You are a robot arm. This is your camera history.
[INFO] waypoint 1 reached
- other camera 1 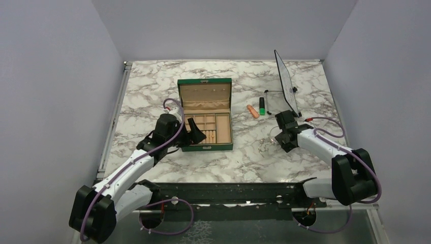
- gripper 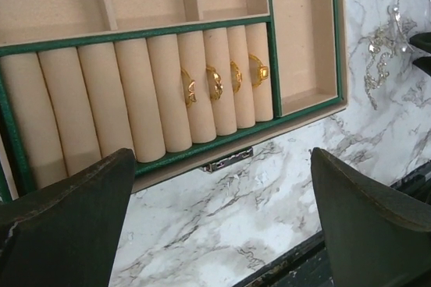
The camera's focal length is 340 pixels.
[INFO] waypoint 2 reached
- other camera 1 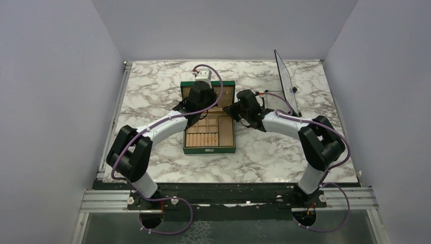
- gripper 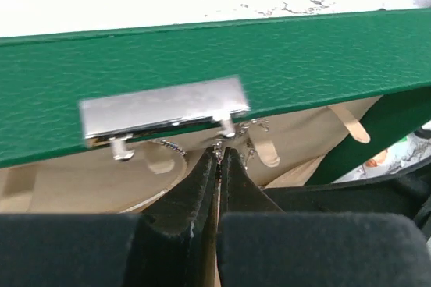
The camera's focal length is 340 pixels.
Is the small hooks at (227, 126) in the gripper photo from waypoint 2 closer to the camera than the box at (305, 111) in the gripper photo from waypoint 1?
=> yes
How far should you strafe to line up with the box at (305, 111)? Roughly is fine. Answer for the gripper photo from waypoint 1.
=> right by 6 cm
